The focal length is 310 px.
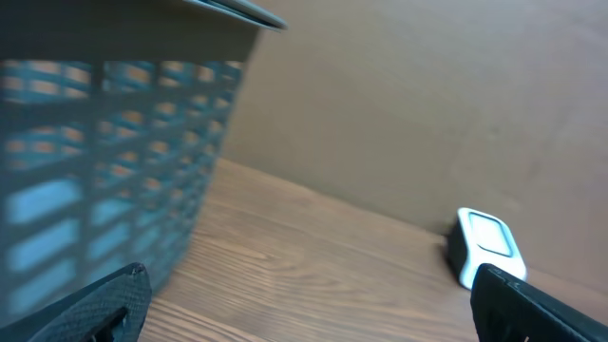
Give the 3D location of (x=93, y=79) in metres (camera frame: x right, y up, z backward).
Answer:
(-0.081, 0.035, -0.117)

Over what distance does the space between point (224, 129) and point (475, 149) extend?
498mm

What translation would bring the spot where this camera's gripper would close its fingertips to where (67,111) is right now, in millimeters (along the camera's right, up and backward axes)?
(-87, 56, -17)

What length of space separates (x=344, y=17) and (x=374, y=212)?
38.6 centimetres

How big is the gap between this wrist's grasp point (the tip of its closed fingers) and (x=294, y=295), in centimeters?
29.4

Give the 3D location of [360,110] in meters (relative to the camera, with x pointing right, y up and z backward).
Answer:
(0.108, 0.118, -0.600)

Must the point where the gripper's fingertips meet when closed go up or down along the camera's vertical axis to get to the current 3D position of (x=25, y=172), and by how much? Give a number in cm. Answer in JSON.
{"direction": "up", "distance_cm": 3.3}

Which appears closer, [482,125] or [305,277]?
[305,277]

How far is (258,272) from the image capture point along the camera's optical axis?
0.386 metres

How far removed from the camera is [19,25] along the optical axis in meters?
0.086

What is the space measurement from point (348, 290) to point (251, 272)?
12.9cm

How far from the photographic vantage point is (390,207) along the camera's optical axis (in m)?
0.649

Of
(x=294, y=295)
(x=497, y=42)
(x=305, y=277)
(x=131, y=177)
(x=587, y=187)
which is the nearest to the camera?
(x=131, y=177)

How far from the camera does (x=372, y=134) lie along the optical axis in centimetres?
61.0

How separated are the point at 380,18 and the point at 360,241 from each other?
39.2 cm

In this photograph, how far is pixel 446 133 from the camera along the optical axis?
1.907ft

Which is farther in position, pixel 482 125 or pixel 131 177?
pixel 482 125

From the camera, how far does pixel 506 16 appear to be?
0.503 metres

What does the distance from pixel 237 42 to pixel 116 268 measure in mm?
171

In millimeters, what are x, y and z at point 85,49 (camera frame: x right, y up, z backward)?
(-78, 43, -108)

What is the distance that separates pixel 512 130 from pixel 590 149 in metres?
0.135

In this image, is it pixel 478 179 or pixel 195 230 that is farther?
pixel 478 179

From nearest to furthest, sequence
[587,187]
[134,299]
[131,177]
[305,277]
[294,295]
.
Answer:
1. [134,299]
2. [131,177]
3. [294,295]
4. [305,277]
5. [587,187]

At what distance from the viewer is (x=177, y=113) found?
0.186 m

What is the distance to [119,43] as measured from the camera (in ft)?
0.396

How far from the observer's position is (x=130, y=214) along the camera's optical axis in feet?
0.604

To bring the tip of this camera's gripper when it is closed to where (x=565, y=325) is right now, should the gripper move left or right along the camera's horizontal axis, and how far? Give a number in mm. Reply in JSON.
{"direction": "right", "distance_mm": 52}
